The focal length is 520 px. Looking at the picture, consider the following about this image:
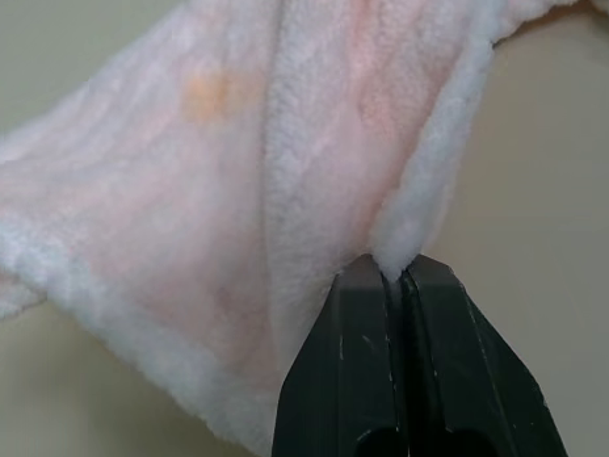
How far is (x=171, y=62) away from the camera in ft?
0.563

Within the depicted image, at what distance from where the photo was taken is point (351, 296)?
0.250 ft

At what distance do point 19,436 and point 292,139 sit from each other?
0.322 feet

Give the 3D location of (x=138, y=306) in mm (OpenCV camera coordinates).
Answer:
(-38, 18, 122)

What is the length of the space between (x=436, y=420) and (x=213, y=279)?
0.237ft

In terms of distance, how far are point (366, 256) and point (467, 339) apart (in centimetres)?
2.7

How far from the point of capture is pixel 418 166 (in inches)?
3.82

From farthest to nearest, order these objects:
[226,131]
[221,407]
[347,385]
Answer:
[226,131]
[221,407]
[347,385]

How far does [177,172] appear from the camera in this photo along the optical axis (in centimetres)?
14.5

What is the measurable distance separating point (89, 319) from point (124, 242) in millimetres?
20

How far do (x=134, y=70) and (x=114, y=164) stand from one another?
4.1cm

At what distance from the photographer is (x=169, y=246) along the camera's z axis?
0.129 metres

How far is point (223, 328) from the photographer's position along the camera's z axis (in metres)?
0.114

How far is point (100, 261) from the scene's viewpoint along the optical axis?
0.422 feet

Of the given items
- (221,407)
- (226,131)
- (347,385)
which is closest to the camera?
(347,385)

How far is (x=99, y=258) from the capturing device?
0.129 meters

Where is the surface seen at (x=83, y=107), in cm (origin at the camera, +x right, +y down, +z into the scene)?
(-7.3, -4.0, 17.5)

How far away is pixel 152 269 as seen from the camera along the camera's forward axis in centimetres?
12.6

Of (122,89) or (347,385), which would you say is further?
(122,89)

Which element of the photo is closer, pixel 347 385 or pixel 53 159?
pixel 347 385

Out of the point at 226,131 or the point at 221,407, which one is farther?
the point at 226,131

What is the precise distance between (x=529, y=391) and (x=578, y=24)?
113 mm

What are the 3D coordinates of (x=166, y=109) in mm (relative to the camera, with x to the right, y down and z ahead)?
(-43, -37, 163)
